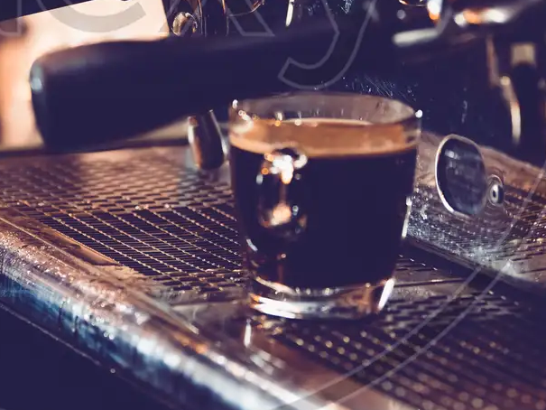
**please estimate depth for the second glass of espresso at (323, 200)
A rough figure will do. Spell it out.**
Seventy-nine centimetres.

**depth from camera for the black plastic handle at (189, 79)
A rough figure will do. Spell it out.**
Seventy-seven centimetres.

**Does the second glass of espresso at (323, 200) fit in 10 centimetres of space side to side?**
Yes.

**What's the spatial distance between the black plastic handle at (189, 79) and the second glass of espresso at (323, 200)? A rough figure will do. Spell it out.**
Six centimetres.

